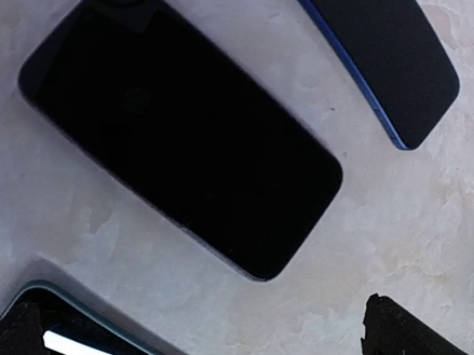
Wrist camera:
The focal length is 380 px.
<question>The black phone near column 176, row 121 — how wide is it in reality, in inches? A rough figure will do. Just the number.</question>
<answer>3</answer>
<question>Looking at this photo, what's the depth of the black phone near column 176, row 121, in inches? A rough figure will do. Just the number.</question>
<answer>6</answer>
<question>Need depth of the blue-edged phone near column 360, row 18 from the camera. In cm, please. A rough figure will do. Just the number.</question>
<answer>18</answer>
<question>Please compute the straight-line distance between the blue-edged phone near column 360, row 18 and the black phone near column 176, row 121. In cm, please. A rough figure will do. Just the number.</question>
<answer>11</answer>
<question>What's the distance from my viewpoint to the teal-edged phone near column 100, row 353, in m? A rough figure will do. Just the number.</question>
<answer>0.15</answer>
